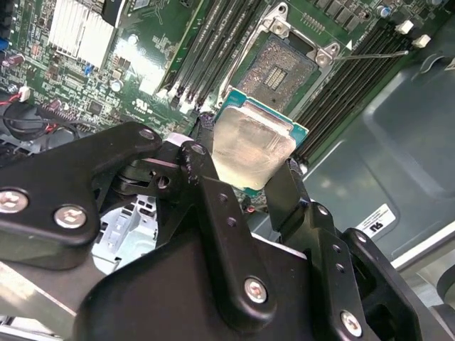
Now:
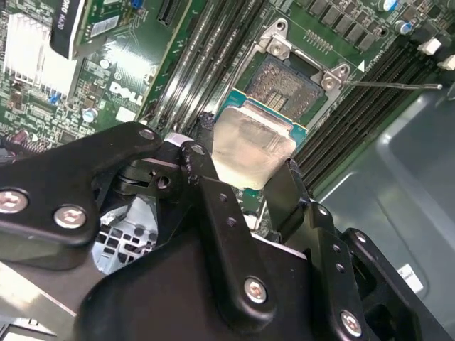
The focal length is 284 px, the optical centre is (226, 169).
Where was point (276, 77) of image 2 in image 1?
[277, 53]
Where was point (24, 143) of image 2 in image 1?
[57, 111]
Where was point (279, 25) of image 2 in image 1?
[280, 9]
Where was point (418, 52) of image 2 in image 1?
[395, 32]
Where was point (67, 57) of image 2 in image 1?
[113, 25]
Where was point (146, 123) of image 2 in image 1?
[166, 93]
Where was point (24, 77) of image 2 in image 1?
[64, 50]
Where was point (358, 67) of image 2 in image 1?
[346, 45]
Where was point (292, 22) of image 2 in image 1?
[291, 6]
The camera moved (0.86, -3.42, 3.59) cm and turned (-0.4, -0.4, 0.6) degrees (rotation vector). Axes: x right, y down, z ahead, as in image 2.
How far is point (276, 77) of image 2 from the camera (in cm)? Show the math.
Match in image 1: (277, 53)
Lens distortion: small
With the camera's turn undone = (277, 53) rotated by (0.4, 0.4, -0.6) degrees = (278, 50)
Parallax in y = 50 - 77 = -27 px
Pixels from centre = 50 - 169 = -119 px
Depth = (focal length × move down - pixels from centre × move ahead) / parallax = (284 × (-3.42) - (-119) × 3.59) / (-27) = (-971.28 - (-427.21)) / (-27) = -544.07 / (-27) = 20.2 cm
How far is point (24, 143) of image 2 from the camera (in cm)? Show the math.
Match in image 1: (57, 111)
Lens distortion: small
With the camera's turn undone = (57, 111) rotated by (0.4, 0.4, -0.6) degrees = (59, 111)
Parallax in x = 59 - 24 = 35 px
Pixels from centre = 59 - 226 = -167 px
Depth = (focal length × move right - pixels from centre × move ahead) / parallax = (284 × 0.86 - (-167) × 3.59) / 35 = (244.24 - (-599.53)) / 35 = 843.77 / 35 = 24.1 cm
